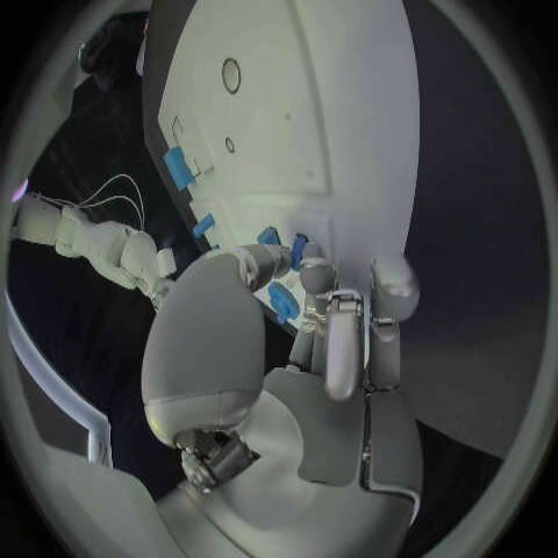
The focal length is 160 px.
From this vantage point, how far off is the surface at column 269, row 188 in mm?
122 mm
What's the camera depth reading for the surface at column 300, row 114 in mm?
69 mm
How far is the surface at column 260, row 140 from where the picture was taken in mm?
96 mm
What's the depth of the surface at column 295, row 244 in this frame in mm?
124 mm
